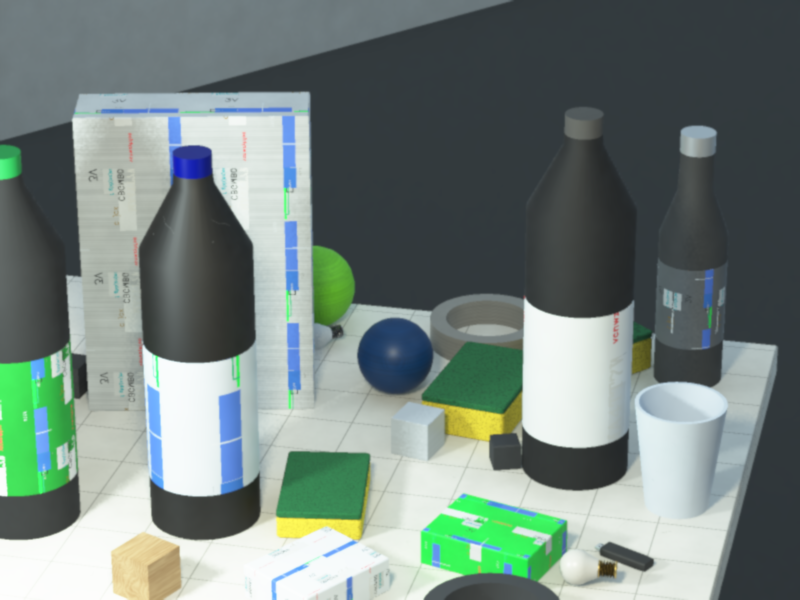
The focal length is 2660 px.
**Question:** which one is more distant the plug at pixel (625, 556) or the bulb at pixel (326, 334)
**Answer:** the bulb

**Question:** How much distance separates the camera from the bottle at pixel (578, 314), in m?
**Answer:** Around 2.10 meters.

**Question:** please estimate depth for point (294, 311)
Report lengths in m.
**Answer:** That's 2.26 meters.

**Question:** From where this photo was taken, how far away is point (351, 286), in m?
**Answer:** It's 2.44 meters away.

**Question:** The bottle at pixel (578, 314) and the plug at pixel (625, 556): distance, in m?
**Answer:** I'd say 0.20 meters.

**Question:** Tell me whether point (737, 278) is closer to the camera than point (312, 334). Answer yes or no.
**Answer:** no

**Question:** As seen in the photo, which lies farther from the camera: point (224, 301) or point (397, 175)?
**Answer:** Point (397, 175), I'd say.

